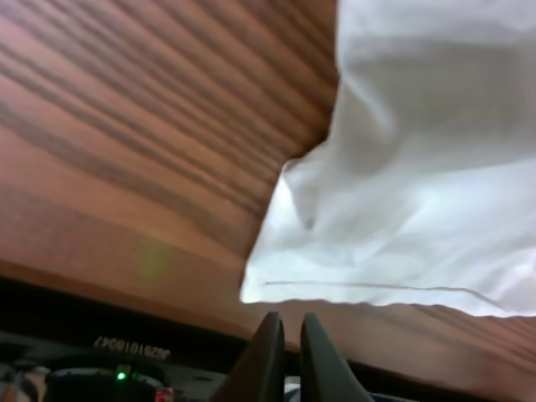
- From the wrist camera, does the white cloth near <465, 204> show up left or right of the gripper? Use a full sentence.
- To bring the tool in line with the white cloth near <465, 204>, nudge it right.
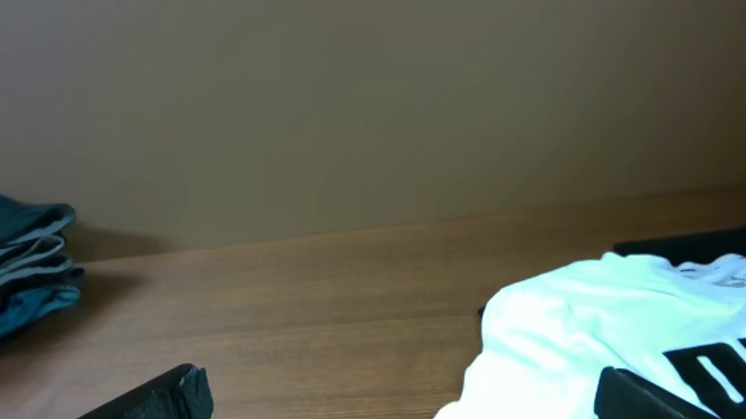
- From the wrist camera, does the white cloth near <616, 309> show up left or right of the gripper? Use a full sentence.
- To bring the tool in line with the white cloth near <616, 309>, nudge it right.
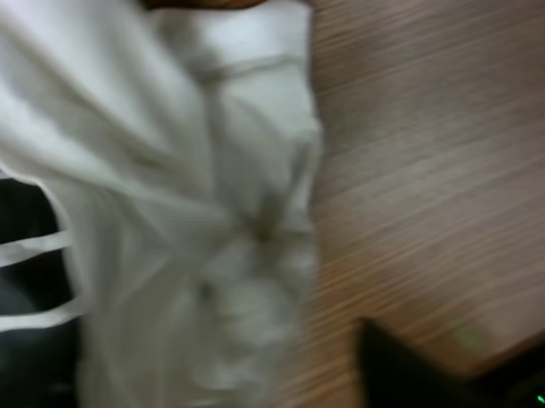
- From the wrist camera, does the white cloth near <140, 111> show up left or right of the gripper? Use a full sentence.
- To bring the tool in line with the white cloth near <140, 111>, nudge it left.
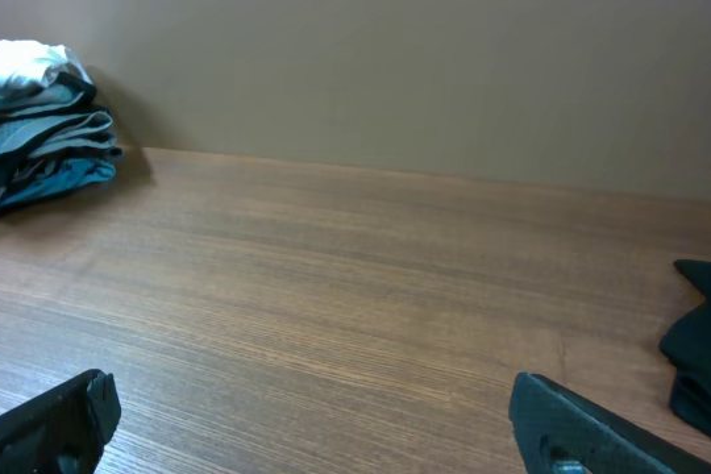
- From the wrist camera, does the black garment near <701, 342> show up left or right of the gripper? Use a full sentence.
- To bring the tool in line with the black garment near <701, 342>, nudge it right.
